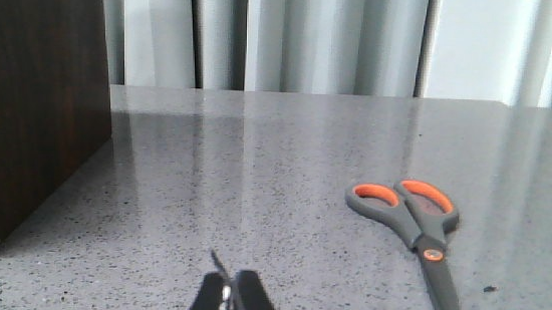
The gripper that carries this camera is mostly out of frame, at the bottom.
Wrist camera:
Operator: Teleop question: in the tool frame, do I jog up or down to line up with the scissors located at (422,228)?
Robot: down
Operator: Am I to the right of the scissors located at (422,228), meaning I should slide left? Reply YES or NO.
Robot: NO
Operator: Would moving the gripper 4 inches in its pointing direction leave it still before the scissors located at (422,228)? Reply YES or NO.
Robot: YES
